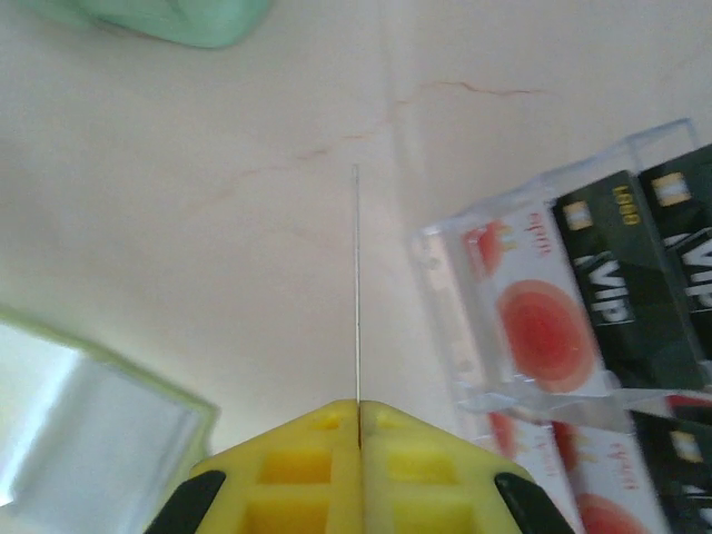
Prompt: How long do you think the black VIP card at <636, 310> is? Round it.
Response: About 9 cm.

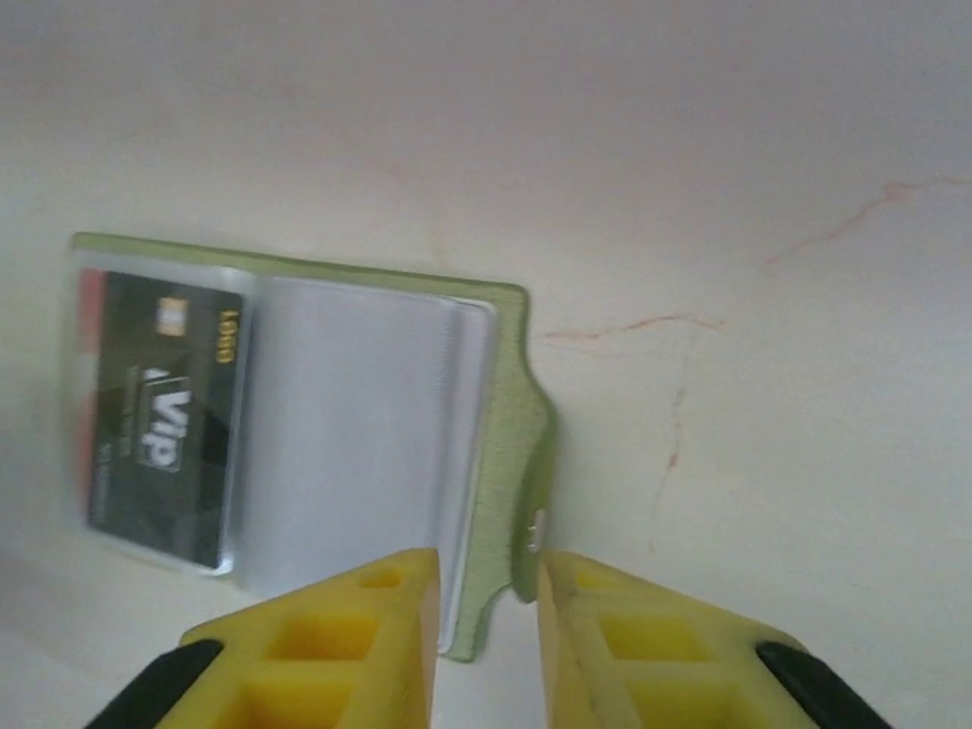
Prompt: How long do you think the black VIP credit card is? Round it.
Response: About 9 cm.

